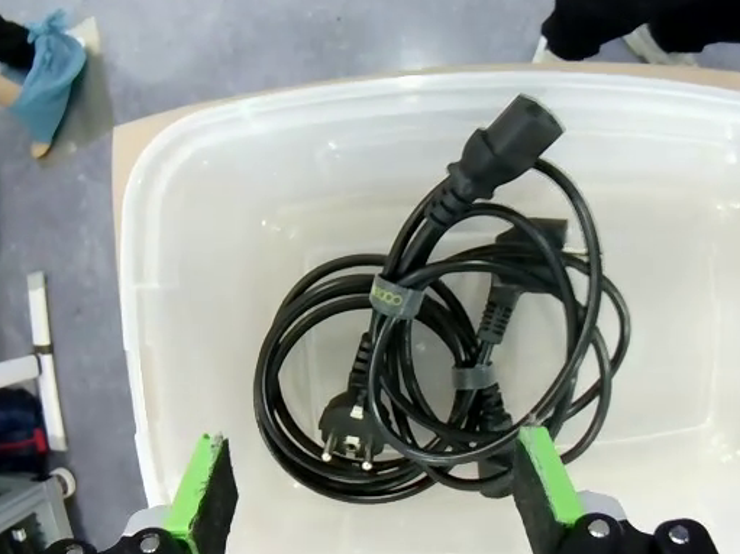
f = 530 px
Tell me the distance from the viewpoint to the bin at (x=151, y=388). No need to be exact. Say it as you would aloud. nineteen centimetres
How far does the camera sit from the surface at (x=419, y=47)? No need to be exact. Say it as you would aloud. one hundred fourteen centimetres
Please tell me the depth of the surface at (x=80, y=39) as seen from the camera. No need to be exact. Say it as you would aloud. one hundred twenty-eight centimetres
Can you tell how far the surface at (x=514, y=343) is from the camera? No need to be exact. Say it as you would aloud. twenty-eight centimetres
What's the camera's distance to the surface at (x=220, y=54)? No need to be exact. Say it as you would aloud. one hundred twenty-one centimetres
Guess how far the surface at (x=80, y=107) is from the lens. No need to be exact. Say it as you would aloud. one hundred twenty-nine centimetres
